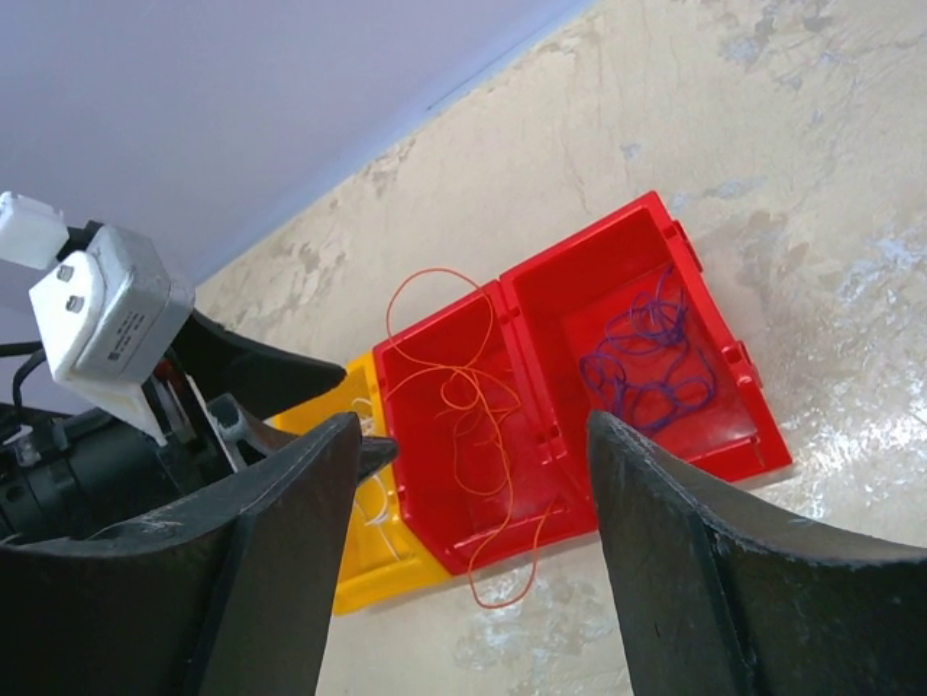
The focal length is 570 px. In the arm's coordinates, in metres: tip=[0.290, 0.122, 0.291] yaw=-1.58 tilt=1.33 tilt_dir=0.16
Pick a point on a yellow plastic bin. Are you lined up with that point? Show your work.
Yellow plastic bin: at (371, 579)
Where the gripper would land if it went straight down: (713, 524)
Gap right in the picture: about -0.244 m
Gap up in the picture: about -0.029 m
Picture right, in the arm's axes = (cos(yaw), sin(yaw)) = (cos(-1.58), sin(-1.58)) = (-0.009, -1.000)
Picture up, in the arm's axes = (-sin(yaw), cos(yaw)) = (1.000, -0.009)
Move = gap right * picture right + gap up * picture up = -0.244 * (-0.009, -1.000) + (-0.029) * (1.000, -0.009) = (-0.027, 0.244) m
Target = tip + move = (0.290, 0.122) + (-0.027, 0.244) = (0.263, 0.366) m
Distance to move = sqrt((-0.027)^2 + 0.244^2) = 0.245 m
Lined up (within 0.02 m)? 0.245 >= 0.02, so no
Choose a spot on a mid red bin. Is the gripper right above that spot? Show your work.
Mid red bin: at (452, 518)
Where the gripper would land if it went straight down: (713, 524)
Gap right in the picture: about -0.176 m
Gap up in the picture: about 0.012 m
Picture right, in the arm's axes = (cos(yaw), sin(yaw)) = (cos(-1.58), sin(-1.58)) = (-0.009, -1.000)
Picture up, in the arm's axes = (-sin(yaw), cos(yaw)) = (1.000, -0.009)
Move = gap right * picture right + gap up * picture up = -0.176 * (-0.009, -1.000) + 0.012 * (1.000, -0.009) = (0.014, 0.176) m
Target = tip + move = (0.290, 0.122) + (0.014, 0.176) = (0.304, 0.298) m
Distance to move = sqrt(0.014^2 + 0.176^2) = 0.177 m
Lined up (within 0.02 m)? 0.177 >= 0.02, so no
